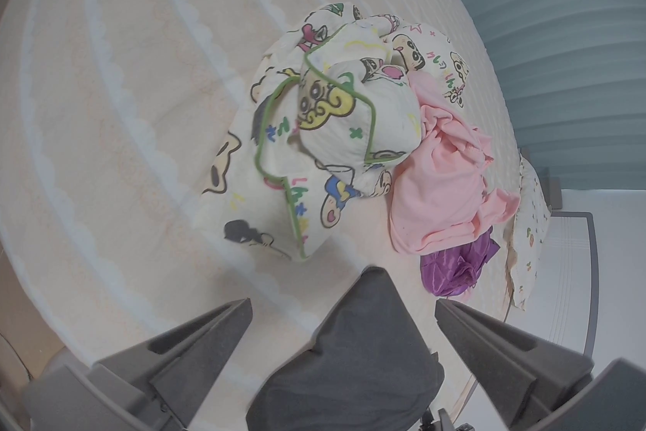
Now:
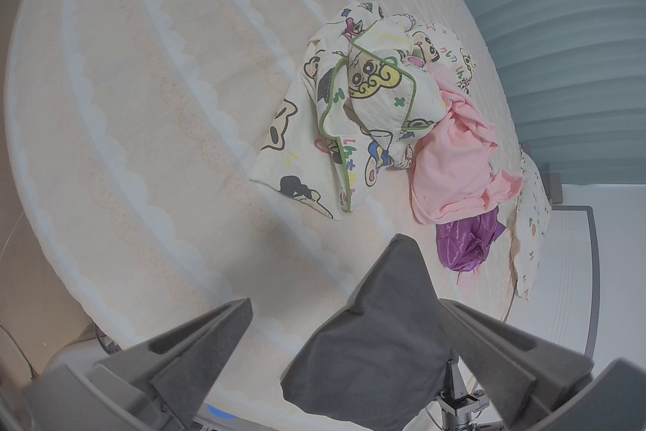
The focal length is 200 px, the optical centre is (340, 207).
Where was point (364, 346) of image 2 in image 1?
[329, 386]
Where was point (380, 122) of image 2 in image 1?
[336, 156]
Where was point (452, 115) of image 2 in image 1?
[438, 133]
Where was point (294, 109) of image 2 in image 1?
[237, 143]
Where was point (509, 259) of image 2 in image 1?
[505, 270]
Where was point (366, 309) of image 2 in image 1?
[328, 348]
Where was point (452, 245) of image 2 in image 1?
[438, 272]
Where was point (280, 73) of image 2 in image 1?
[227, 98]
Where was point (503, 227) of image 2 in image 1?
[497, 246]
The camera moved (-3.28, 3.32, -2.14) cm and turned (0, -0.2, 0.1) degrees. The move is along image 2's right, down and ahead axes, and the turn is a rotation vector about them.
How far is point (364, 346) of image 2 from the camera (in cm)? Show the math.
Match in image 1: (329, 386)
Lens distortion: too large to triangulate
Depth by eye ~ 17.2 cm
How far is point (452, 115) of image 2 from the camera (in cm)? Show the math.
Match in image 1: (438, 133)
Lens distortion: too large to triangulate
Depth by eye ~ 20.2 cm
